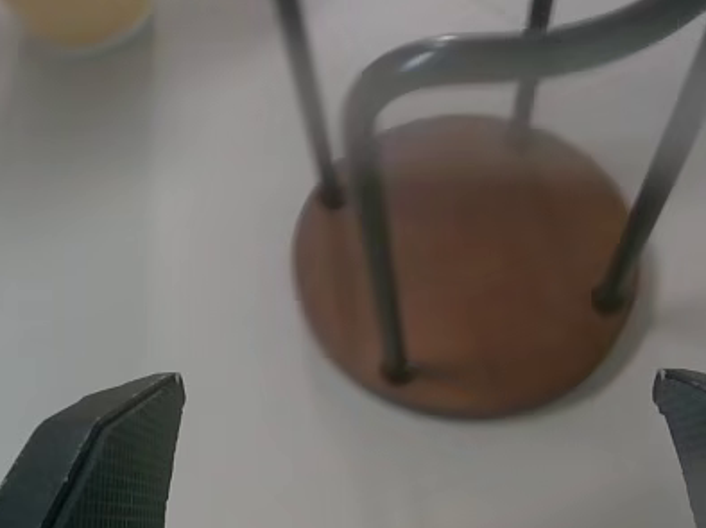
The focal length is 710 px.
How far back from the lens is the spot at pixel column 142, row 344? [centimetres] About 21.9 cm
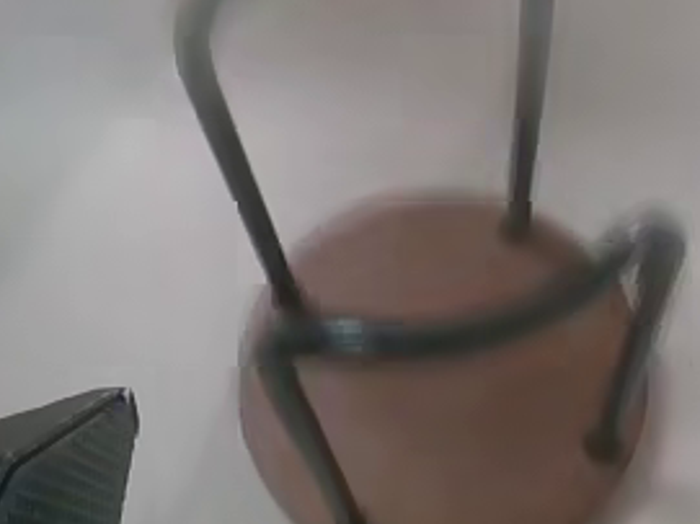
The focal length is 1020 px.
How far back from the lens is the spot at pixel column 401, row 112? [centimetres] About 30.4 cm
